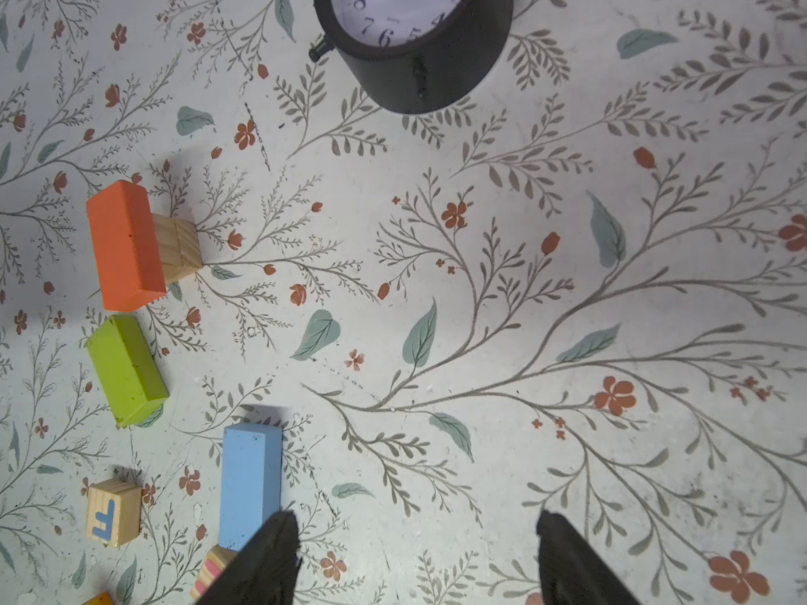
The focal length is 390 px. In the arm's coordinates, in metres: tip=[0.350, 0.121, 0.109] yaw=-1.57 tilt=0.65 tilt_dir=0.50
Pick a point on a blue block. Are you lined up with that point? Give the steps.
Blue block: pixel (254, 443)
Going straight down, the gripper lands at: (484, 446)
Error right in the image ≈ -0.120 m
Error up in the image ≈ -0.002 m
Image right, in the arm's axes = (cos(yaw), sin(yaw)) = (cos(-1.57), sin(-1.57)) = (0.001, -1.000)
Image up, in the arm's axes = (-sin(yaw), cos(yaw)) = (1.000, 0.001)
Move = error right × image right + error up × image up = -0.120 × (0.001, -1.000) + (-0.002) × (1.000, 0.001) = (-0.002, 0.120) m
Goal = tip + move = (0.350, 0.121) + (-0.002, 0.120) = (0.348, 0.241) m
Length of the move = √((-0.002)² + 0.120²) = 0.120 m
Lined up (within 0.02 m)? 0.120 ≥ 0.02, so no
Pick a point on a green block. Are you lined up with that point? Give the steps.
Green block: pixel (126, 368)
Going straight down, the gripper lands at: (484, 446)
Error right in the image ≈ -0.218 m
Error up in the image ≈ 0.034 m
Image right, in the arm's axes = (cos(yaw), sin(yaw)) = (cos(-1.57), sin(-1.57)) = (0.001, -1.000)
Image up, in the arm's axes = (-sin(yaw), cos(yaw)) = (1.000, 0.001)
Move = error right × image right + error up × image up = -0.218 × (0.001, -1.000) + 0.034 × (1.000, 0.001) = (0.034, 0.218) m
Goal = tip + move = (0.350, 0.121) + (0.034, 0.218) = (0.384, 0.339) m
Length of the move = √(0.034² + 0.218²) = 0.221 m
Lined up (within 0.02 m)? 0.221 ≥ 0.02, so no
